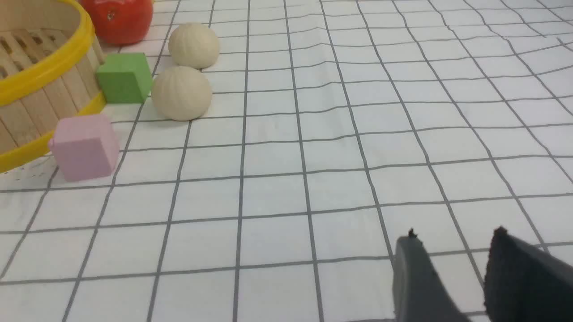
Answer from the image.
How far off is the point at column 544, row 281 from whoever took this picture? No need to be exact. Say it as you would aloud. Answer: nine centimetres
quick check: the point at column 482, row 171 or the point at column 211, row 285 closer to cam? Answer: the point at column 211, row 285
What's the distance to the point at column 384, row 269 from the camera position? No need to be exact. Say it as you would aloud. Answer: twenty-four centimetres
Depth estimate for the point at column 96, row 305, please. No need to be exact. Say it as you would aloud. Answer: twenty-three centimetres
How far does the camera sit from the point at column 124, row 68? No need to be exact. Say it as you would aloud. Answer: thirty-seven centimetres
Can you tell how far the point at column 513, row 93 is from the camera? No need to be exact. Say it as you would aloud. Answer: thirty-eight centimetres
